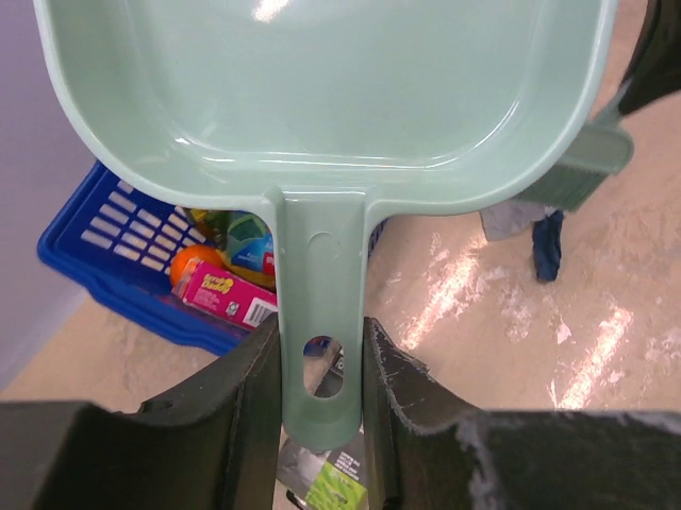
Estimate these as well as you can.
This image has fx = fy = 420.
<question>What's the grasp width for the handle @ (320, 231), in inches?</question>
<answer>I'd say 1.0 in.</answer>
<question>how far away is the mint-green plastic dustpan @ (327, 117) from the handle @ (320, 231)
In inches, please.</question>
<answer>The distance is about 1.5 in.</answer>
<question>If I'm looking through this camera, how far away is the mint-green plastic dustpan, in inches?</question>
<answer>About 5.2 in.</answer>
